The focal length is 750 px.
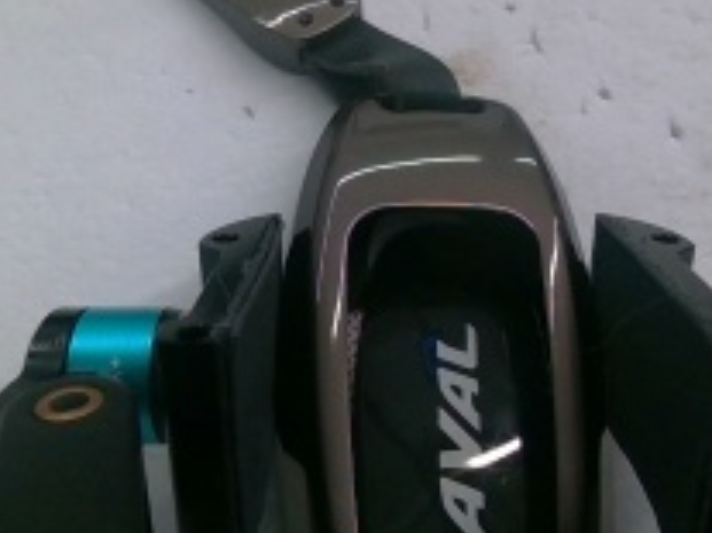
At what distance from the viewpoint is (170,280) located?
4.49 inches

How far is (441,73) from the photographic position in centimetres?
11.7

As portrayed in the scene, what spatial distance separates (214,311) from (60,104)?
7.2 cm

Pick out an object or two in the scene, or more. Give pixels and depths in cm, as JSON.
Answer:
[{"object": "car key fob", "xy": [435, 424], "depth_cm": 8.5}]

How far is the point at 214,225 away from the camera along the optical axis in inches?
4.67

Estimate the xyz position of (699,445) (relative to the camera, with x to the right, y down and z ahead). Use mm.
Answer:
(34, 18, 72)

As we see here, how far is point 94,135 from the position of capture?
12.6cm

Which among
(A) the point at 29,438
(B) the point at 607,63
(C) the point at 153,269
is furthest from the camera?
(B) the point at 607,63

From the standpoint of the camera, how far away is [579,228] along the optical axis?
0.396 ft

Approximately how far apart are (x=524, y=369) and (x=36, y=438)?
0.05 m

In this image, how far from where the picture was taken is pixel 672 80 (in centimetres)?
13.6

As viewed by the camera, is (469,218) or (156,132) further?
(156,132)

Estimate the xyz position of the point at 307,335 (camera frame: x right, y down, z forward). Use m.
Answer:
(-0.006, 0.008, 0.089)

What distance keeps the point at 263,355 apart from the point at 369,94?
0.159 feet

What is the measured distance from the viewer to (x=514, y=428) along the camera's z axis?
0.280 ft

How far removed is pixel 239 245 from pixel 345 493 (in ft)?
0.10

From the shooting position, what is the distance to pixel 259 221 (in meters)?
0.10

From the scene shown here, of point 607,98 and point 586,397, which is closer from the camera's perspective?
point 586,397
